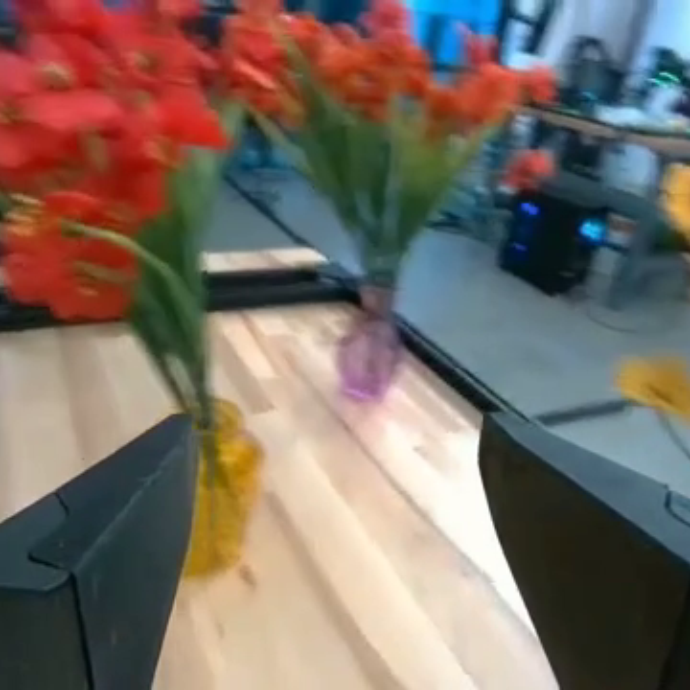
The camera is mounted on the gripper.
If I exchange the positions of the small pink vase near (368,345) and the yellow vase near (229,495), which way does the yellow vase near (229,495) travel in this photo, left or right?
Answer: Right
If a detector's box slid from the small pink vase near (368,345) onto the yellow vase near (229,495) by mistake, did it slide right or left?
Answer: Left
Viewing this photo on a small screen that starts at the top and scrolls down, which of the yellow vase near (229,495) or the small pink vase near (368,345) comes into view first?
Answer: The small pink vase
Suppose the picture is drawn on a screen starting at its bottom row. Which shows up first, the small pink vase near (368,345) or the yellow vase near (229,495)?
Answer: The yellow vase
